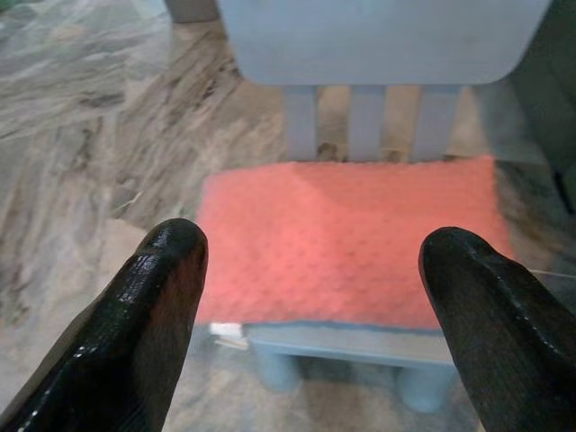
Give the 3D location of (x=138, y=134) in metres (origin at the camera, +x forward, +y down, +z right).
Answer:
(1.169, -0.257, -0.488)

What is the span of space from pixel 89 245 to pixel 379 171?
79.6 cm

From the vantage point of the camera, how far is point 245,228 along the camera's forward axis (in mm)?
491

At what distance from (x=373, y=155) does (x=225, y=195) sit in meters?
0.226

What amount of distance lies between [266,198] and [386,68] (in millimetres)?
226

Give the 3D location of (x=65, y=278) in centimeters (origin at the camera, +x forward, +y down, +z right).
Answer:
(90.9, 15.7, -56.1)

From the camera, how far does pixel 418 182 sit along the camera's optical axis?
494 millimetres

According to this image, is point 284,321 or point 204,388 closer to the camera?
point 284,321

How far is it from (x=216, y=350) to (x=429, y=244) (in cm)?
75.1

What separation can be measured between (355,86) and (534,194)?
0.685 meters

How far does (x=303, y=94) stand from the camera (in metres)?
0.495

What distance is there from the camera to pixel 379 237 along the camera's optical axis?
1.468ft

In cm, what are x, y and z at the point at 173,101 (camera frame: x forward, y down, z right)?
(124.4, -38.6, -40.0)

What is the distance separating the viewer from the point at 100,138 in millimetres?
1179

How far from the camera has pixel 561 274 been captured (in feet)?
2.662

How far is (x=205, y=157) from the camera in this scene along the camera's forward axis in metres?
1.080

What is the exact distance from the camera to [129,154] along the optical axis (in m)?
1.124

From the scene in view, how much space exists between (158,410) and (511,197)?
1.016 meters

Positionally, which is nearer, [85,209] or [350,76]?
[350,76]

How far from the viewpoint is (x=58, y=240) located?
3.192 ft

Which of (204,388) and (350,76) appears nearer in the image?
(350,76)

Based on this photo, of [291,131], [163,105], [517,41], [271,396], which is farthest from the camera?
[163,105]

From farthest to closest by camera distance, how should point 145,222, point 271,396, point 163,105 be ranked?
point 163,105, point 145,222, point 271,396
